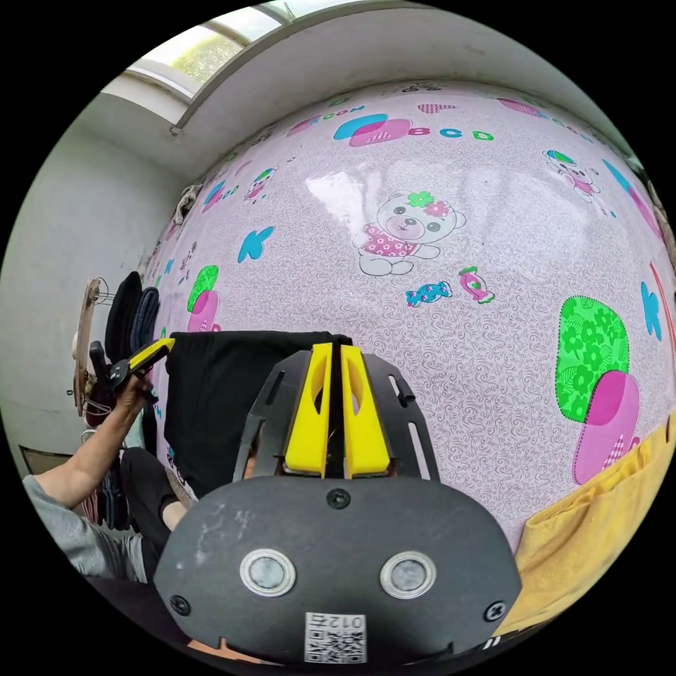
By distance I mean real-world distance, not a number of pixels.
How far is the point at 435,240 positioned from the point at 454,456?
37.4 centimetres

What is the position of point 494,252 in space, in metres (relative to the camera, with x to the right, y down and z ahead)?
(0.274, -0.163, 0.264)

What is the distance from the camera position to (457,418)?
263 millimetres

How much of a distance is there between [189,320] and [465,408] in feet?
3.105

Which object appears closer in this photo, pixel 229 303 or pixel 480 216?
pixel 480 216

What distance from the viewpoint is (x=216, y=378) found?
0.506m

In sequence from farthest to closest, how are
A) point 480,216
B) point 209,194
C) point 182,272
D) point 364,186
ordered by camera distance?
point 209,194, point 182,272, point 364,186, point 480,216

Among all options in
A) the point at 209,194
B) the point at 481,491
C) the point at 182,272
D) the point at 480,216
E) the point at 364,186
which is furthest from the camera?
the point at 209,194

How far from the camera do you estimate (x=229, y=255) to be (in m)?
0.624

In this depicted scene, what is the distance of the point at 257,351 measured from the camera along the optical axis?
0.441 metres

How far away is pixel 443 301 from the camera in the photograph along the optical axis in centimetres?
29.6

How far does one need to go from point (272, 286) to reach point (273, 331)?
0.430ft

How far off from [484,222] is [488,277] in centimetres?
12.4

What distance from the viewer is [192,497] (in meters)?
0.547

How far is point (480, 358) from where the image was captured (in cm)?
25.8

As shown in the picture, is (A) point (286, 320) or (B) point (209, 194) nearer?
(A) point (286, 320)

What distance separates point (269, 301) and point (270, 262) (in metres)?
0.122

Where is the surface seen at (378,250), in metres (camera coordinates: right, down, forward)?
(0.078, -0.187, 0.362)

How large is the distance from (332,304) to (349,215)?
230mm

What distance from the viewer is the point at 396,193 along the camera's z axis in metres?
0.366

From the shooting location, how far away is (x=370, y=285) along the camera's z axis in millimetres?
359

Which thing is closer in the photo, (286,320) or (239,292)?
(286,320)

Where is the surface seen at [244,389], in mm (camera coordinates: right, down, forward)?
(-229, 108, 447)
